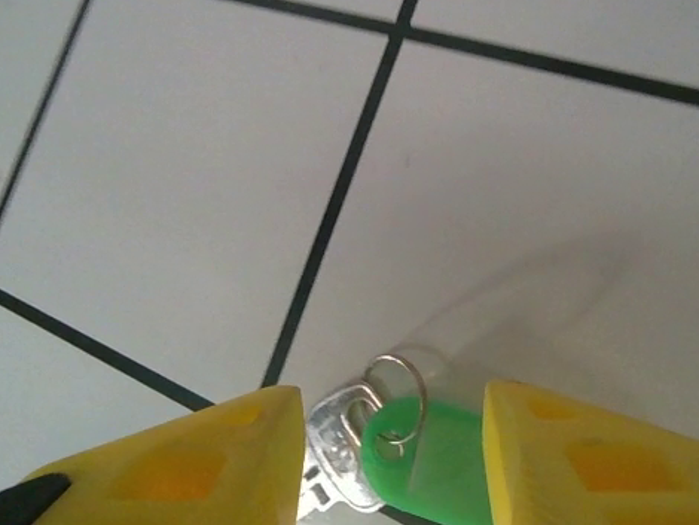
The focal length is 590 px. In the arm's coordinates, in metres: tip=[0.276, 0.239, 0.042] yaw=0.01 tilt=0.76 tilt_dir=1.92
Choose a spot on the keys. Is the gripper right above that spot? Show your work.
Keys: pixel (335, 448)
Where the gripper would land: (438, 397)
Offset right in the image ~ -0.023 m
Offset up in the image ~ -0.012 m
Image right, in the arm's axes = (cos(yaw), sin(yaw)) = (cos(0.01), sin(0.01)) = (1.000, 0.010)
Image up, in the arm's axes = (-sin(yaw), cos(yaw)) = (-0.010, 1.000)
Move = offset right * image right + offset up * image up = -0.023 * (1.000, 0.010) + (-0.012) * (-0.010, 1.000) = (-0.023, -0.012) m
Goal = tip + move = (0.276, 0.239) + (-0.023, -0.012) = (0.253, 0.227) m
Distance to move = sqrt((-0.023)**2 + (-0.012)**2) = 0.026 m
Lined up (within 0.02 m)? 0.026 >= 0.02, so no
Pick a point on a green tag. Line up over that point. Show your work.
Green tag: pixel (433, 475)
Where the gripper would land: (438, 397)
Offset right in the image ~ -0.001 m
Offset up in the image ~ -0.015 m
Image right, in the arm's axes = (cos(yaw), sin(yaw)) = (cos(0.01), sin(0.01)) = (1.000, 0.010)
Image up, in the arm's axes = (-sin(yaw), cos(yaw)) = (-0.010, 1.000)
Move = offset right * image right + offset up * image up = -0.001 * (1.000, 0.010) + (-0.015) * (-0.010, 1.000) = (-0.001, -0.015) m
Goal = tip + move = (0.276, 0.239) + (-0.001, -0.015) = (0.275, 0.224) m
Distance to move = sqrt((-0.001)**2 + (-0.015)**2) = 0.015 m
Lined up already (within 0.02 m)? 0.015 < 0.02, so yes
